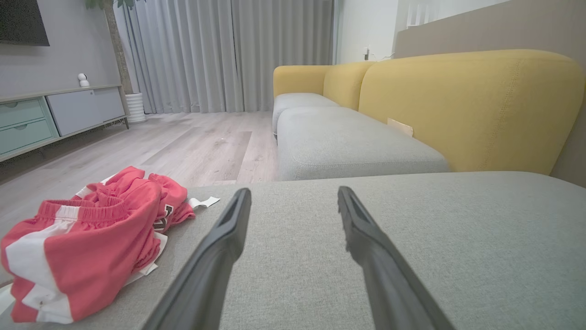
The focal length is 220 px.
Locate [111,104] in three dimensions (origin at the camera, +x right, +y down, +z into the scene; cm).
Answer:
(-196.2, -75.6, 233.8)

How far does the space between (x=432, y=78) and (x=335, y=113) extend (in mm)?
538

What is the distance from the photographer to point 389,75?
1241 mm

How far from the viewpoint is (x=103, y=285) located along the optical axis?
8.38 inches

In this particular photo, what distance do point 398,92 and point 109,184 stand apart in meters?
1.239

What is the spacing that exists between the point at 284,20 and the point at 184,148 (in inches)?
104.29

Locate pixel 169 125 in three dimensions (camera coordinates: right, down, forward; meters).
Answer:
(-1.582, -0.627, 2.831)

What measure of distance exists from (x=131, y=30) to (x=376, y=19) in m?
3.440

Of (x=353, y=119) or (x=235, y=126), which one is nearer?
(x=353, y=119)

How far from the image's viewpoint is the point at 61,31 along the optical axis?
2.105 meters

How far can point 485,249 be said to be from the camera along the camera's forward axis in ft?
0.943

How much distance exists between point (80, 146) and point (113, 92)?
2.413 ft

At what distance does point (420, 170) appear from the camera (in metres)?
0.725

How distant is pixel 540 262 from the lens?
0.266 metres

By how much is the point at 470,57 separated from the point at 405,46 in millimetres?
1008

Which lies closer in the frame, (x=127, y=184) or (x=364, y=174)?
(x=127, y=184)

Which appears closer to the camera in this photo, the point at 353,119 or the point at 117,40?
the point at 353,119

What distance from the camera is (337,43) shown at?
10.592 feet

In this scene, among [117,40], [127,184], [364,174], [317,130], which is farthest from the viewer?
[117,40]

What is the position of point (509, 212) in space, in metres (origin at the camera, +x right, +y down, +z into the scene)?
(0.367, 0.064, 0.363)

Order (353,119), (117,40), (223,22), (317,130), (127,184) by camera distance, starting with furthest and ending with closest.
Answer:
(223,22)
(117,40)
(353,119)
(317,130)
(127,184)

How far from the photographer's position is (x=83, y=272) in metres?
0.204

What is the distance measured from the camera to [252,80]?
3627 millimetres
